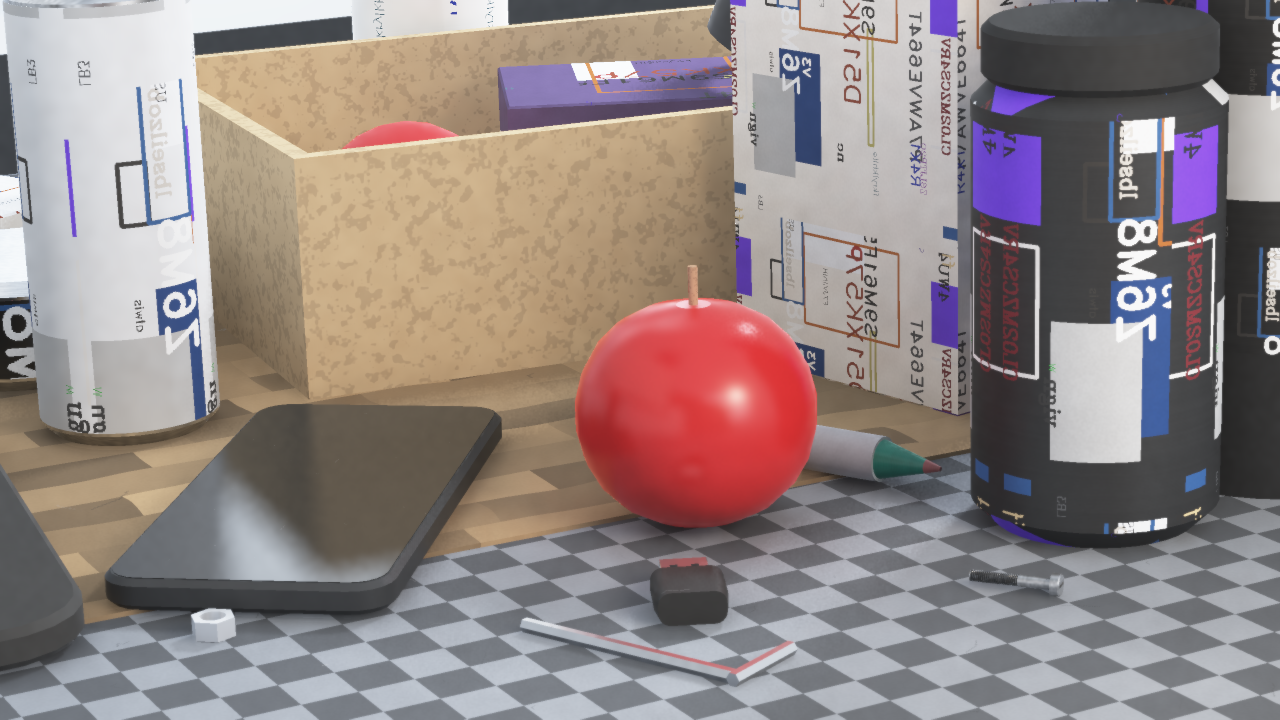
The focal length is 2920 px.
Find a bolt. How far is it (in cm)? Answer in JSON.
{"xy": [1021, 580], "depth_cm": 71.2}
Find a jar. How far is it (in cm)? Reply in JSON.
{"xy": [1097, 272], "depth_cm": 71.7}
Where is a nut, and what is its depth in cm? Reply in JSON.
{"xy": [213, 625], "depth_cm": 69.6}
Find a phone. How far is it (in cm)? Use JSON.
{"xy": [309, 511], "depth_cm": 76.1}
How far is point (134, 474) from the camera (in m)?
0.82
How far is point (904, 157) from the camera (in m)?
0.85
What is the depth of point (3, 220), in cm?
102.3
